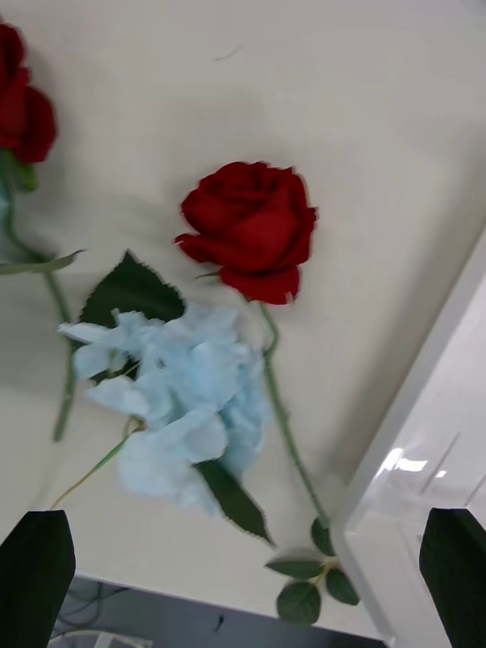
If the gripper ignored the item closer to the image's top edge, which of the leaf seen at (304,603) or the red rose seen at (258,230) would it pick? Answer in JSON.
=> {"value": "the leaf"}
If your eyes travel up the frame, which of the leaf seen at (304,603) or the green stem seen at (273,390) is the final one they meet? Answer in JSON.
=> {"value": "the green stem"}
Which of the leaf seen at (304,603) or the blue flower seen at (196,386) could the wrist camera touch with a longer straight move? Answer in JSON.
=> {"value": "the leaf"}
